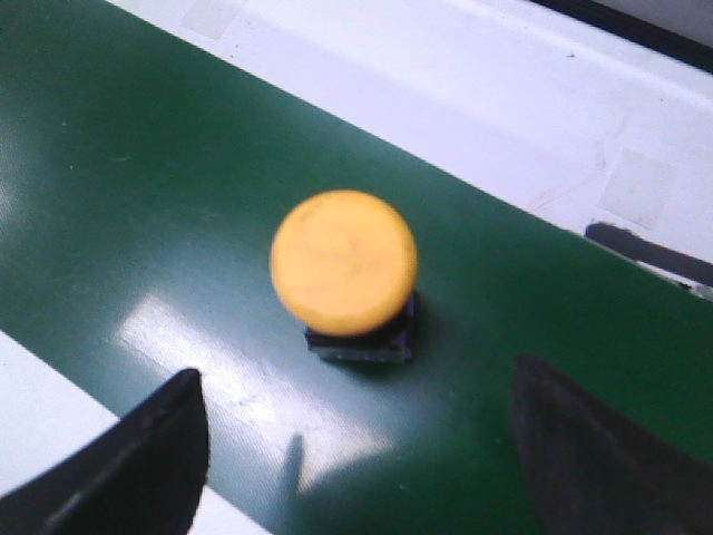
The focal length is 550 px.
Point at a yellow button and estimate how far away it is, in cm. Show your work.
Pixel: (342, 256)
Edges: (271, 263), (416, 263)
Apparent size = 416 − 271 = 145 px
Physical size ≈ 4.0 cm
Distance = focal length × physical size ÷ apparent size = 550 × 4.0 ÷ 145 = 15.2 cm
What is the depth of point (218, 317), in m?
0.21
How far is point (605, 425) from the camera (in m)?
0.09
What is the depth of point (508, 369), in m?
0.20
